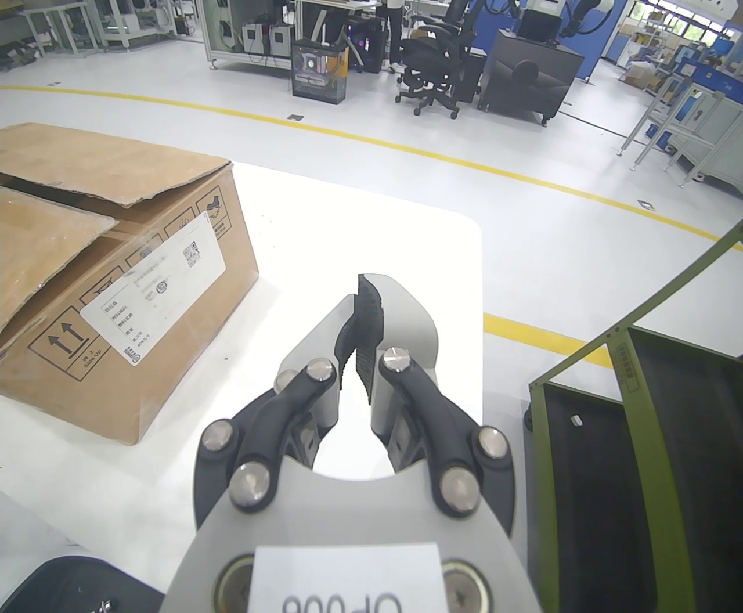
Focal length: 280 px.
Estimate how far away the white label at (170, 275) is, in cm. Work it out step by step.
True size ≈ 12.3 cm
Edges: (106, 340), (214, 232)
Size in the image = √((214 − 106)² + (340 − 232)²) = 153 px
Depth = focal length × true size / size in the image = 280 × 12.3 / 153 = 22.5 cm
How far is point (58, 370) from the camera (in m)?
0.17
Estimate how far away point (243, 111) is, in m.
2.27
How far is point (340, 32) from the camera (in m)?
2.64
